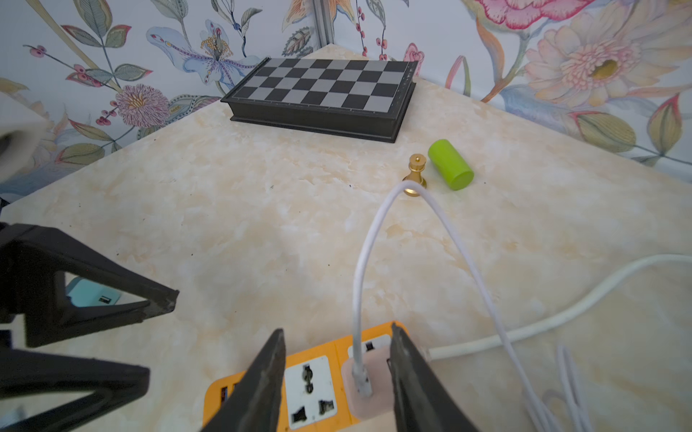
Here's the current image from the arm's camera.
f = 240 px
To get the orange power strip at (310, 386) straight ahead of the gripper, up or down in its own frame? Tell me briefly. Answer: Go down.
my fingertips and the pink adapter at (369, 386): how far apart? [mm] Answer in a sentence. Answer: The distance separating the pink adapter at (369, 386) from the fingertips is 54mm.
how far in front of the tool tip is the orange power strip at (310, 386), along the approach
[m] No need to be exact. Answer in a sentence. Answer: The fingertips would draw even with the orange power strip at (310, 386) after a forward move of 0.04m.
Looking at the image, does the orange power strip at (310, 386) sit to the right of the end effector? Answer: nope
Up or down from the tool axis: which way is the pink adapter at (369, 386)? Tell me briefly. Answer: The gripper should go down.
